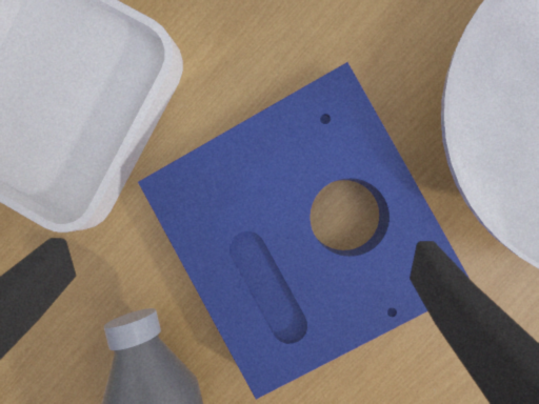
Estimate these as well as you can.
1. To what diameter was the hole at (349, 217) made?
5 centimetres
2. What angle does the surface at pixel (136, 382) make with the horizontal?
30°
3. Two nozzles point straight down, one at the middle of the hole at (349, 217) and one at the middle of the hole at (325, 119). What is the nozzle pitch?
6 centimetres
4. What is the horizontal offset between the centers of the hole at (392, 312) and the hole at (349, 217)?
6 centimetres
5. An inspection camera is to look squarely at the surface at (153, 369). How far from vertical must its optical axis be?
50°
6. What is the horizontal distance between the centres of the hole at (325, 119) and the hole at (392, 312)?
12 centimetres
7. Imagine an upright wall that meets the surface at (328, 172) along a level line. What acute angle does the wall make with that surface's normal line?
0°
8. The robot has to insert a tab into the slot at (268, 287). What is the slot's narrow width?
2 centimetres
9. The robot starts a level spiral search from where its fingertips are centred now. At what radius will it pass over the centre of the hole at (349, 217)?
5 centimetres
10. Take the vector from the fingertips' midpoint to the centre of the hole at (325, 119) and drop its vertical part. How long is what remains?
7 centimetres
